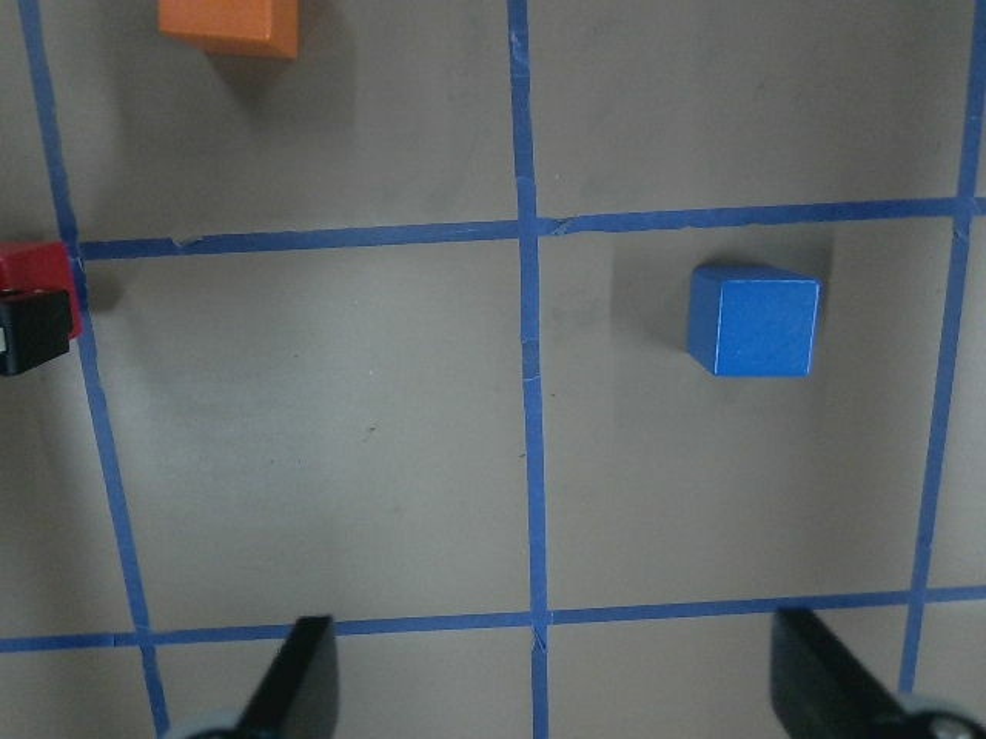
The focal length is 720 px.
The side-to-side move that centers the gripper on the red block at <28, 265> is 23.8 cm to the left.
The TCP must translate sideways to align with the blue block at <755, 314>, by 11.3 cm to the right.
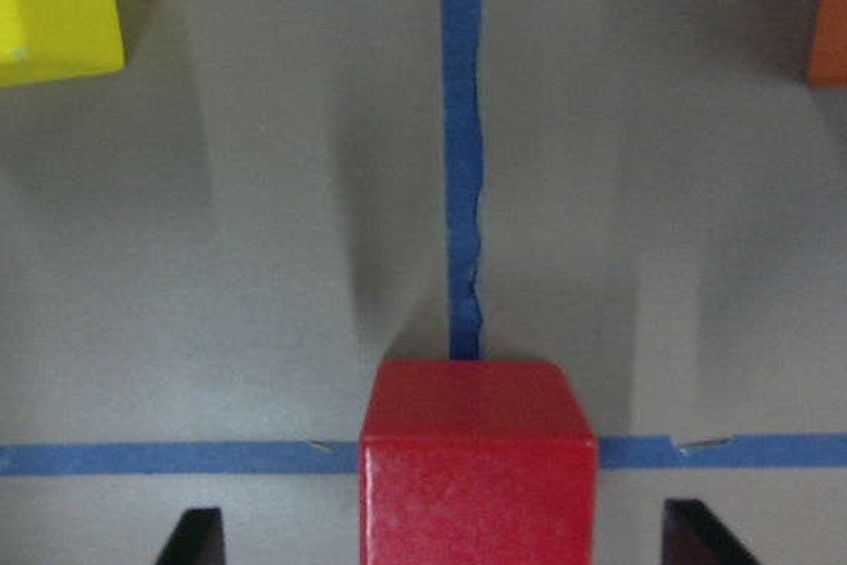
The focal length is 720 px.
The side-to-side move that centers the gripper on the red block at <480, 452> is 0.8 cm to the right.
